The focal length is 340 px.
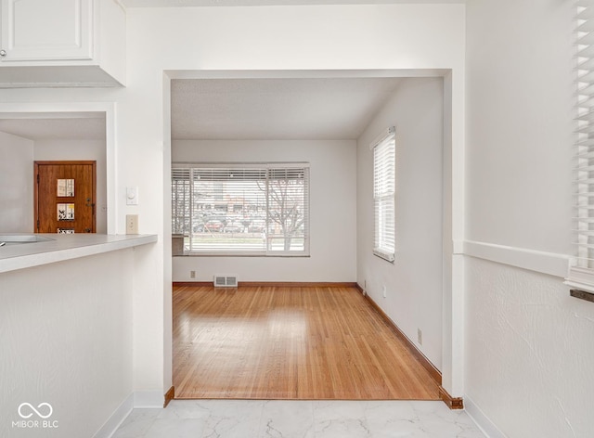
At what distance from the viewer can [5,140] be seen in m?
5.23

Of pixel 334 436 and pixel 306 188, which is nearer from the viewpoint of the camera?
pixel 334 436

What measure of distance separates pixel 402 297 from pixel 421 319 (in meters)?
0.54

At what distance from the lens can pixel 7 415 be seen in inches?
45.4

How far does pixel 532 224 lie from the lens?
1.48 m

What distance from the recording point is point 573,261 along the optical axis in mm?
1251

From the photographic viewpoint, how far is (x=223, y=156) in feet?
19.3

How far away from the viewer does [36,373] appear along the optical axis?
129cm

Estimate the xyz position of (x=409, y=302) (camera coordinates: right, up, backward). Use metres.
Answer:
(1.03, -0.77, -3.09)

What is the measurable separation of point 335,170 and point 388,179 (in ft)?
6.74

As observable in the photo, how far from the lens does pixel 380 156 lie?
13.9 ft

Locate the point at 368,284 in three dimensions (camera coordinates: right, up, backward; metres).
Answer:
(1.03, -0.94, -4.88)

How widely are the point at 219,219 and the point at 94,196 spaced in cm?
213

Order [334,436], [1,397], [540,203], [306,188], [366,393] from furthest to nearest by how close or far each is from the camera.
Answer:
1. [306,188]
2. [366,393]
3. [334,436]
4. [540,203]
5. [1,397]

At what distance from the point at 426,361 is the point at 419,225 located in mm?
1066

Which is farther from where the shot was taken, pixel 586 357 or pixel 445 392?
pixel 445 392

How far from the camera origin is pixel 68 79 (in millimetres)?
1994

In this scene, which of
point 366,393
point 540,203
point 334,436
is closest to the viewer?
point 540,203

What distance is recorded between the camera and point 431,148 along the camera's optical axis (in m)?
2.55

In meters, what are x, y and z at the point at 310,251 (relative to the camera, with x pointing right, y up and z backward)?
(0.23, -0.56, -5.88)

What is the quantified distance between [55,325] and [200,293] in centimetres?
405

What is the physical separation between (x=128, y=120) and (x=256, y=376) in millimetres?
1975
